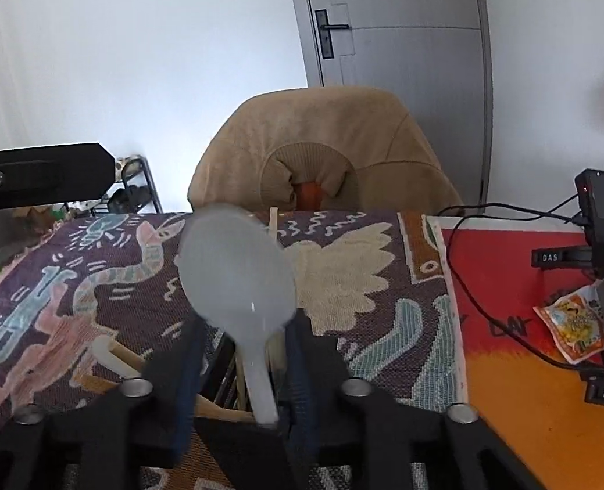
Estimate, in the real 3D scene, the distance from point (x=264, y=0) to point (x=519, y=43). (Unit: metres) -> 1.12
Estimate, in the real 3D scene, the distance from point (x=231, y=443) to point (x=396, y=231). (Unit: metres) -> 0.39
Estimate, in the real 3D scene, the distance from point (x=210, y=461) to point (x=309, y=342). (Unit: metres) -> 0.21
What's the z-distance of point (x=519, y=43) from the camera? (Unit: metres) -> 0.98
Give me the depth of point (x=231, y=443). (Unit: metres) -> 0.15
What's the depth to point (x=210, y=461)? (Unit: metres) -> 0.24
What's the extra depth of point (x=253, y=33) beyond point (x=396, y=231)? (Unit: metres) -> 0.99
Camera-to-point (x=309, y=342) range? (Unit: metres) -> 0.10
